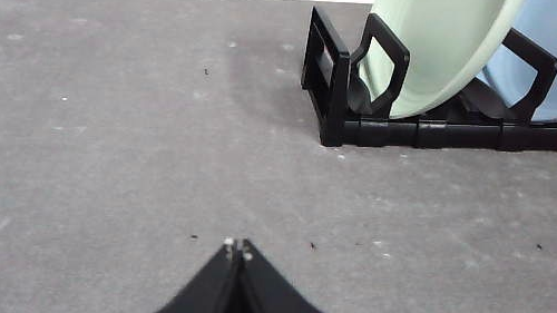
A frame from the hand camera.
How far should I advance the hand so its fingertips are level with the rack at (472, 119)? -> 12.0 inches
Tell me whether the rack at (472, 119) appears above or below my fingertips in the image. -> above
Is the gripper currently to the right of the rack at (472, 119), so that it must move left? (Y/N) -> N
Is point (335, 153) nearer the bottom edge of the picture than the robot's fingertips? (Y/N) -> N
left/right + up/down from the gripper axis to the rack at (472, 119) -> right: 7.9 inches, then down: 2.1 inches
